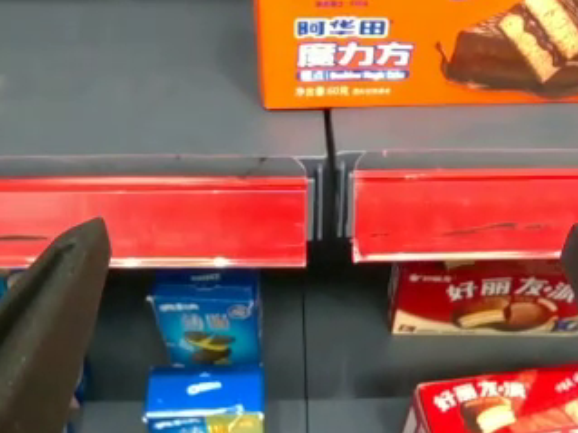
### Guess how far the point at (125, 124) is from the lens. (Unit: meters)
0.275 m

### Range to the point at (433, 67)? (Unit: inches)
10.5 in

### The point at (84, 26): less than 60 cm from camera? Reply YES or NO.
YES

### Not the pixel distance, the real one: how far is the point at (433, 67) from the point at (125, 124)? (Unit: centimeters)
14.2 cm

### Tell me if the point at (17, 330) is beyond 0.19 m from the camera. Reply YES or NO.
NO

